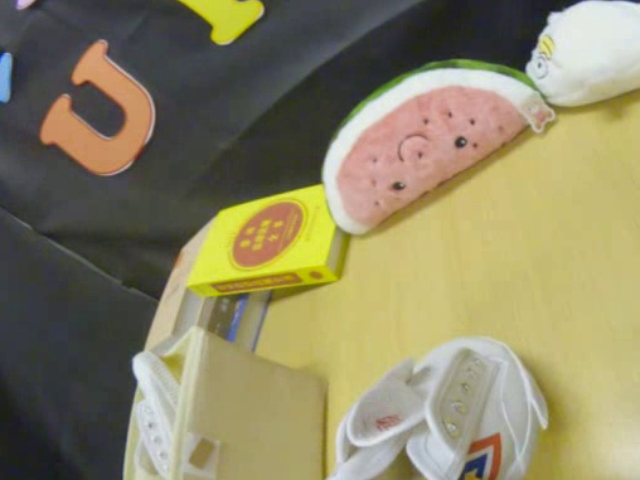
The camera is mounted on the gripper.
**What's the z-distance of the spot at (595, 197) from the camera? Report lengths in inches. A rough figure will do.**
Depth: 12 inches.

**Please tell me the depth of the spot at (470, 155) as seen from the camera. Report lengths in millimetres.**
427 millimetres or so.

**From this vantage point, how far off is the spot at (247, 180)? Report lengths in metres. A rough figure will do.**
Roughly 0.86 metres from the viewpoint.

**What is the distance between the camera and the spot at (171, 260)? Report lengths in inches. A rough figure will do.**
About 41 inches.

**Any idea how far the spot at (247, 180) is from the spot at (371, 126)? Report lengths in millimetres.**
I get 475 millimetres.

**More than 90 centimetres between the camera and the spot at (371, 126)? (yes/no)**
no

